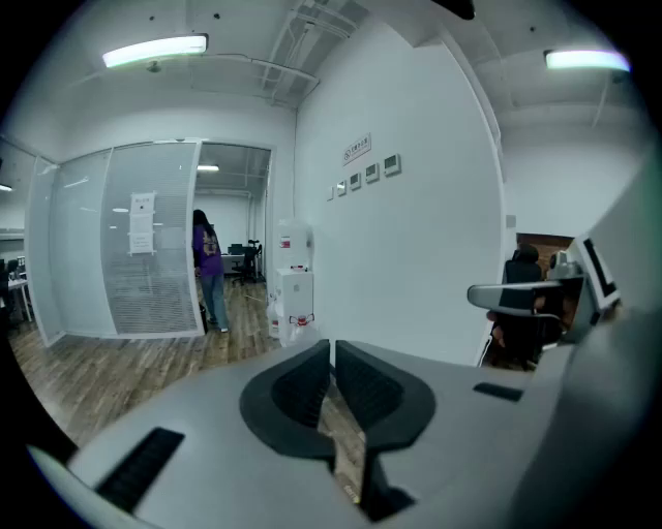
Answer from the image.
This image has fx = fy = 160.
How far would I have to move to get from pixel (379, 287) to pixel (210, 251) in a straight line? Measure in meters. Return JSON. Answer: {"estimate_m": 1.928}
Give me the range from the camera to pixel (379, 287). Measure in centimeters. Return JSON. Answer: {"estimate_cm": 77.0}
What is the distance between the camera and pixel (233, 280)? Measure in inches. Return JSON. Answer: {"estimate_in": 160.3}
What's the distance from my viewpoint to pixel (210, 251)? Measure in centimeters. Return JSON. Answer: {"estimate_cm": 162.0}
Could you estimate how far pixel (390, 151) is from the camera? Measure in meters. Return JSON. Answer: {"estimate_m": 0.628}
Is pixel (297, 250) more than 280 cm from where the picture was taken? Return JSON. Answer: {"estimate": false}
